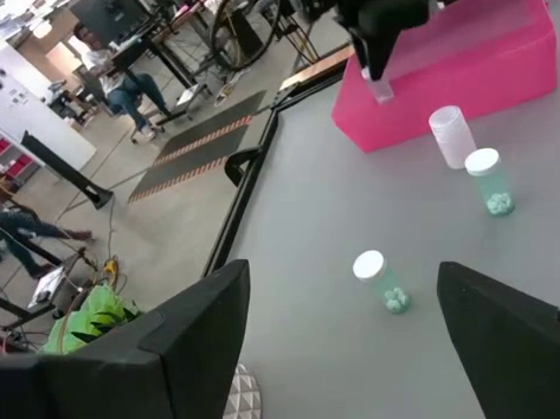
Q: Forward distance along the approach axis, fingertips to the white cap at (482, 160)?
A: 20.5 cm
